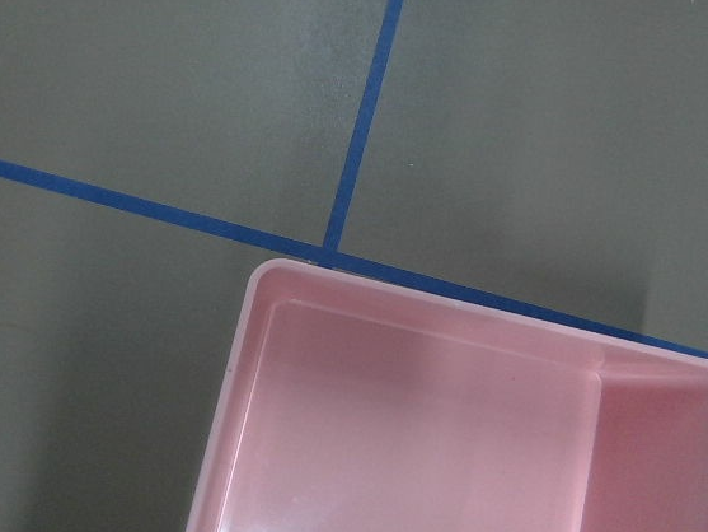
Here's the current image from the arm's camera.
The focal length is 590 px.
Input: Give me the range from the camera to the spot at pixel 645,201. Answer in cm.
Output: 40.7 centimeters
Input: Give me the range from the camera to the spot at pixel 57,374. Answer in cm.
Output: 34.7 centimeters
Input: Give me the range from the camera to the spot at pixel 381,127. Answer in cm.
Output: 39.1 centimeters
Input: Give me the range from the camera to the spot at pixel 272,187. Answer in cm.
Output: 37.7 centimeters
Input: Give me the range from the camera to the spot at pixel 23,55. Answer in cm.
Output: 36.8 centimeters
Input: Give me the range from the camera to the spot at pixel 575,276. Answer in cm.
Output: 39.4 centimeters
Input: Estimate, in the real 3D scene, the distance from the spot at pixel 468,49 to the spot at pixel 575,276. Answer in cm.
Output: 17.1 centimeters
Input: Distance of the spot at pixel 468,49 from the lens in cm?
Output: 40.5 centimeters
